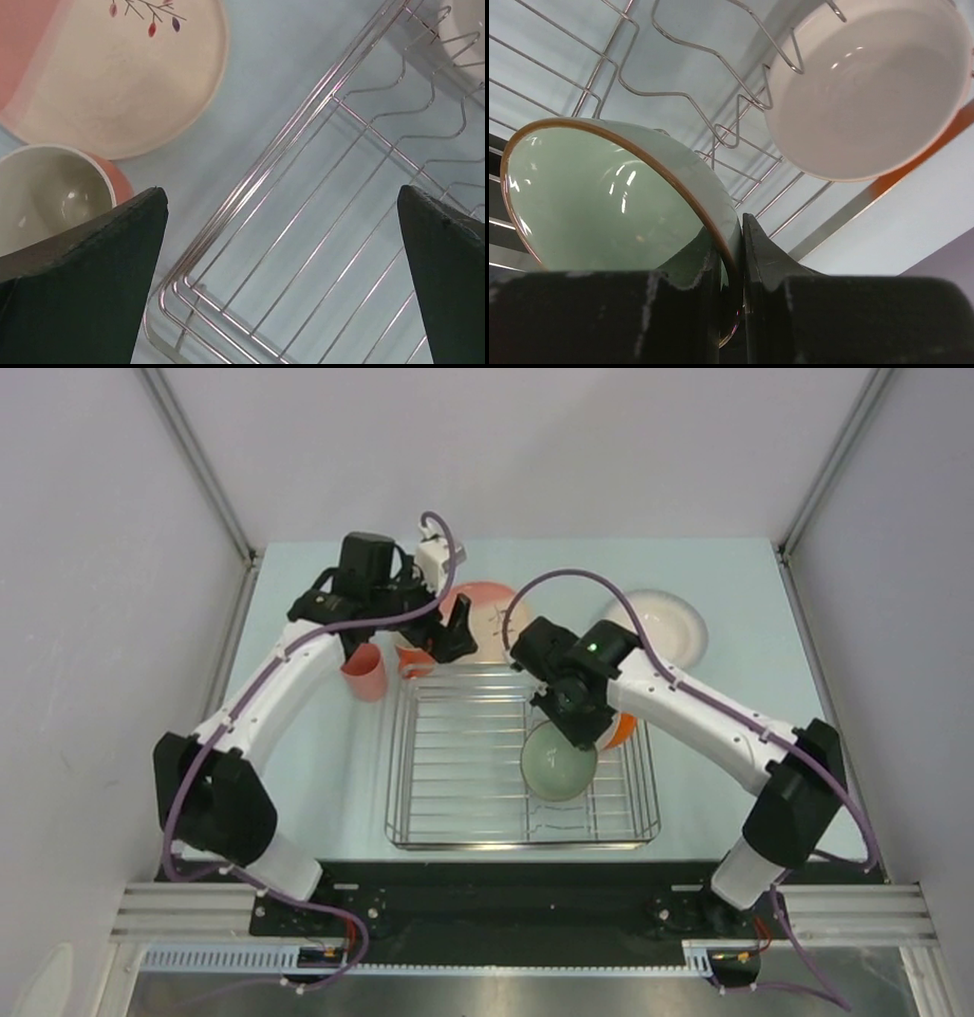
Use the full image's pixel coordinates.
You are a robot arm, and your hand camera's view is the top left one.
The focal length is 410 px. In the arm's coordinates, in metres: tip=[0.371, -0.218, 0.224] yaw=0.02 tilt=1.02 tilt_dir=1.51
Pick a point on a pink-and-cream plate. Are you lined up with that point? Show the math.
Pink-and-cream plate: at (97, 35)
Where the gripper would land if lowered straight down: (252, 202)
Gap right in the image ≈ -0.133 m
Gap up in the image ≈ 0.141 m
Image right, in the arm's axes = (cos(yaw), sin(yaw)) = (cos(0.02), sin(0.02)) = (1.000, 0.020)
Image up, in the arm's axes = (-sin(yaw), cos(yaw)) = (-0.020, 1.000)
Move = gap right · image right + gap up · image up = -0.133 · (1.000, 0.020) + 0.141 · (-0.020, 1.000) = (-0.136, 0.138) m
Target = tip + move = (0.371, -0.218) + (-0.136, 0.138) = (0.235, -0.080) m
Length of the move = √((-0.136)² + 0.138²) = 0.194 m
Lined up (within 0.02 m)? 0.194 ≥ 0.02, so no
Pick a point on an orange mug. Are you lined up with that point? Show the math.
Orange mug: at (42, 199)
Where the gripper would land if lowered straight down: (252, 202)
Gap right in the image ≈ -0.159 m
Gap up in the image ≈ 0.002 m
Image right, in the arm's axes = (cos(yaw), sin(yaw)) = (cos(0.02), sin(0.02)) = (1.000, 0.020)
Image up, in the arm's axes = (-sin(yaw), cos(yaw)) = (-0.020, 1.000)
Move = gap right · image right + gap up · image up = -0.159 · (1.000, 0.020) + 0.002 · (-0.020, 1.000) = (-0.159, -0.001) m
Target = tip + move = (0.371, -0.218) + (-0.159, -0.001) = (0.212, -0.219) m
Length of the move = √((-0.159)² + (-0.001)²) = 0.159 m
Lined up (within 0.02 m)? 0.159 ≥ 0.02, so no
